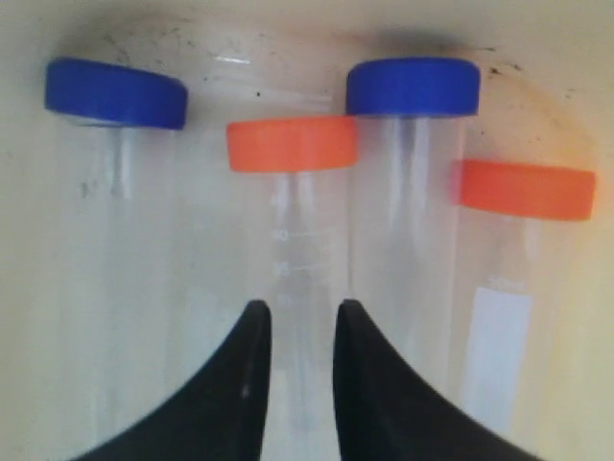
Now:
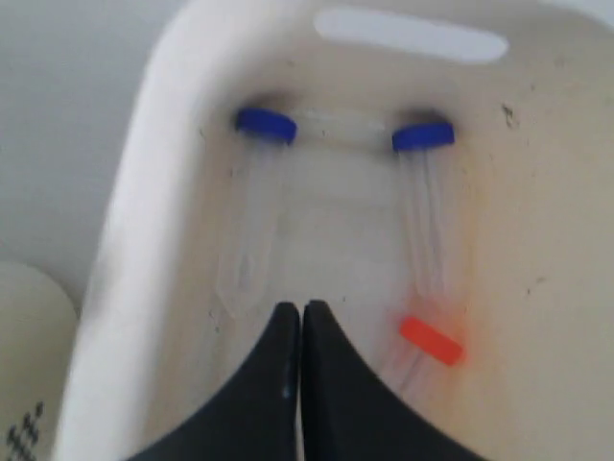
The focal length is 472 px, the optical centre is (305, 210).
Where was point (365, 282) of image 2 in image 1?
hidden
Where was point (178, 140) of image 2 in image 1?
out of view
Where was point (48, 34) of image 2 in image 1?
out of view
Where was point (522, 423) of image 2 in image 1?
out of view
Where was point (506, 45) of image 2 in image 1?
out of view
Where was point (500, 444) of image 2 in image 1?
out of view
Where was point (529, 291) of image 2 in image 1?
out of view
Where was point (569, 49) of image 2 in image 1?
out of view
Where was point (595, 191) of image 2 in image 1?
out of view
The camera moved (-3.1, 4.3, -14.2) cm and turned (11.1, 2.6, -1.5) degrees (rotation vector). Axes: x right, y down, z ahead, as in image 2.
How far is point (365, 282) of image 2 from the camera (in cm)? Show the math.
Same point in image 1: hidden, so can't triangulate
Estimated depth ≈ 28.1 cm
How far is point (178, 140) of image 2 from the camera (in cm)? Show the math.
Same point in image 1: out of view, so can't triangulate
Estimated depth ≈ 18.9 cm
